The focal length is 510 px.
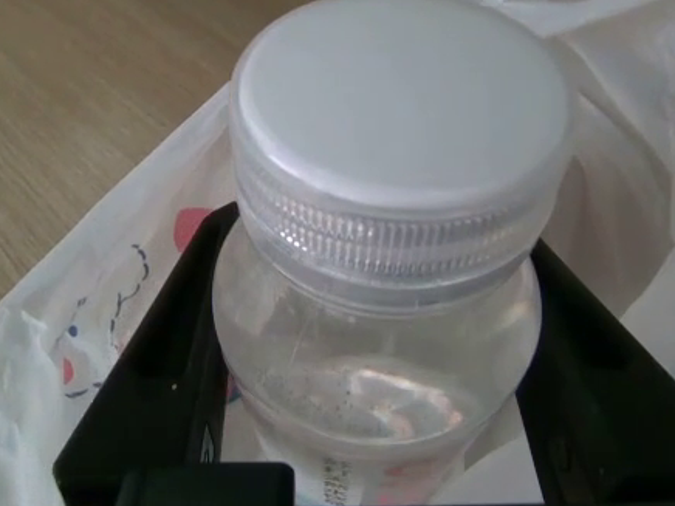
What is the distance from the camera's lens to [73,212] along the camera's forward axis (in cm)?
30.4

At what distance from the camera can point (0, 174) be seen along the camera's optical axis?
0.32 metres

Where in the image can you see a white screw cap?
[386, 263]

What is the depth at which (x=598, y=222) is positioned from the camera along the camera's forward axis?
0.855 ft

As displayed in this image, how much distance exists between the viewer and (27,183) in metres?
0.31

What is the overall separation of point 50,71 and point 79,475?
0.38 m

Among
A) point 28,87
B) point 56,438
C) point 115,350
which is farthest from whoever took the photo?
point 28,87

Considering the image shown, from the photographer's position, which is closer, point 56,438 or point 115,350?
point 56,438

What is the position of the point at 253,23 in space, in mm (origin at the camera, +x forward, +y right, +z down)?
(376, -64, -174)

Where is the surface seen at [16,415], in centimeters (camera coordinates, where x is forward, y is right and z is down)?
(16.2, -10.7, 5.4)

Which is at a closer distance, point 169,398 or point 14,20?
point 169,398

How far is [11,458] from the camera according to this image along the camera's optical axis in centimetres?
15.7

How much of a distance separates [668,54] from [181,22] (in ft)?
1.04

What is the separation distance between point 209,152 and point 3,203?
0.591 feet

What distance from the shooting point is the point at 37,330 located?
177 millimetres

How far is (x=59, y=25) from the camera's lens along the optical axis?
0.38 meters

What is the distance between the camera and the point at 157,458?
0.224 feet

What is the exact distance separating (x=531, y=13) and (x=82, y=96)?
29.2 cm
